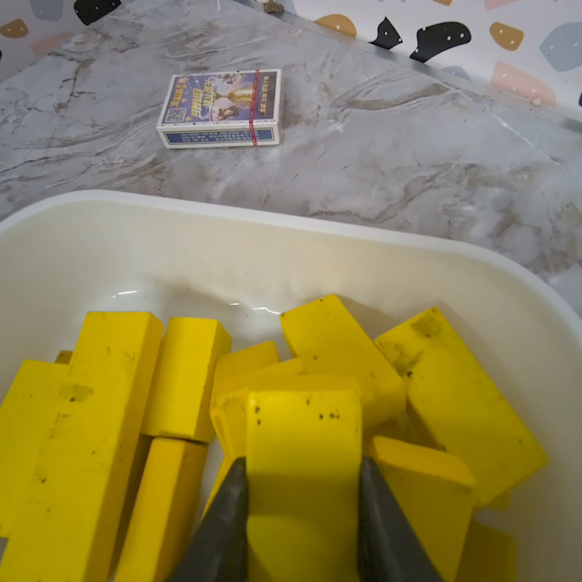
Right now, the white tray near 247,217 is 9 centimetres from the gripper tips.
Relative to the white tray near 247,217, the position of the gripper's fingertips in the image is lower.
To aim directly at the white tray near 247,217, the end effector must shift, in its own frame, up.
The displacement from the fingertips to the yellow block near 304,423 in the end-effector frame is 0 centimetres to the left, 3 centimetres up and 1 centimetre back.
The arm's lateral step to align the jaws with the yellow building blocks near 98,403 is 8 centimetres to the left.
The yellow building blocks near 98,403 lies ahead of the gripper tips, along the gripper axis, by 3 centimetres.
